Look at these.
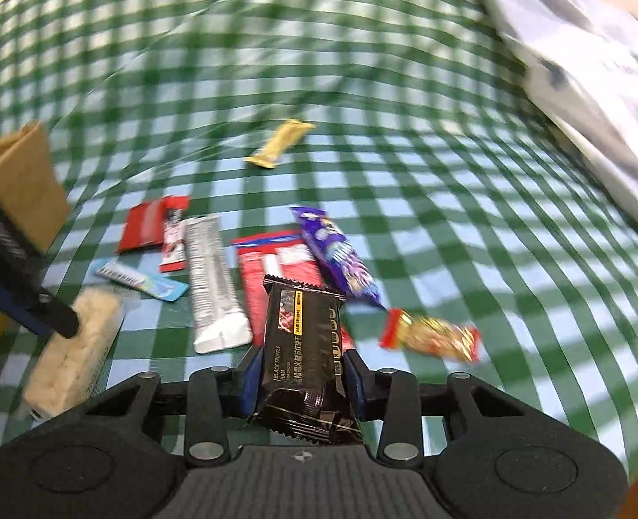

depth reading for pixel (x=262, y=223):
313 millimetres
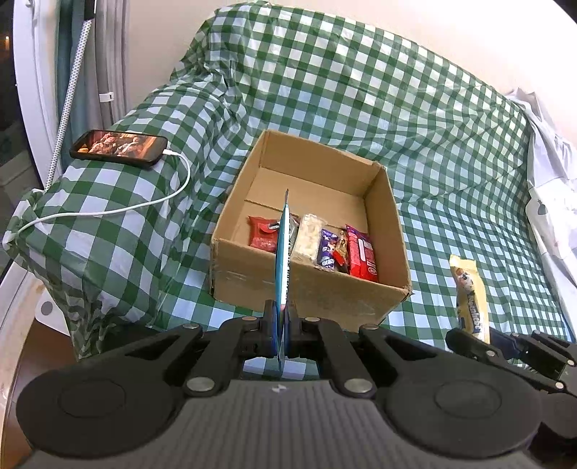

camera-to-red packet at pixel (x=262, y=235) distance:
455 millimetres
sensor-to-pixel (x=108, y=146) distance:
332 millimetres
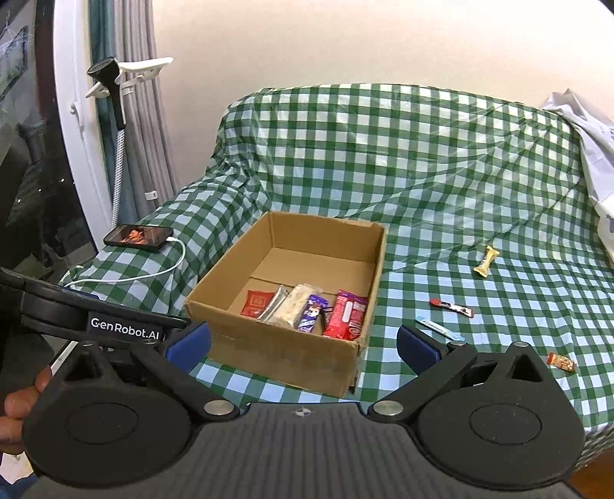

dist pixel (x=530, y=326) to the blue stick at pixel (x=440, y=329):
224 millimetres
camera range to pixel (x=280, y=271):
643 millimetres
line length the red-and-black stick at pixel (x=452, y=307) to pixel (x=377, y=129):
517 millimetres
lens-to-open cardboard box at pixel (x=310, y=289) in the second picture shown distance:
348 millimetres
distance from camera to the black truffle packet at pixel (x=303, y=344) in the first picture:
125 millimetres
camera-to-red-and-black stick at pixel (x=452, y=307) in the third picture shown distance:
539 millimetres
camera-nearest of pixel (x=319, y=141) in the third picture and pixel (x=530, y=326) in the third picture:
pixel (x=530, y=326) in the third picture
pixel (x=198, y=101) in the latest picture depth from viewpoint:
962 millimetres
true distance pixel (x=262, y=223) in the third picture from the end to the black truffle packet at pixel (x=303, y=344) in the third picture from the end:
206 millimetres
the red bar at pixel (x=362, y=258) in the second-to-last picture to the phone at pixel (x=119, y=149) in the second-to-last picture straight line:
438 millimetres
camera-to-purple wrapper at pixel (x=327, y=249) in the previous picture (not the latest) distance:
445 millimetres
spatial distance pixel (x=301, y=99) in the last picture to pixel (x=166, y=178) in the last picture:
685 millimetres
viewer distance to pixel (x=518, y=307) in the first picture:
234 millimetres
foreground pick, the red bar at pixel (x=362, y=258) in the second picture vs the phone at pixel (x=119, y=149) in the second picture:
the phone
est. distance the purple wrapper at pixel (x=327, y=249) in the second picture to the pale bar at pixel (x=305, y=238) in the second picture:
41 millimetres
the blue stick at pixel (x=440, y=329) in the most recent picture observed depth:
496 millimetres
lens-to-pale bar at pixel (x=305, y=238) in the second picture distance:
455 millimetres
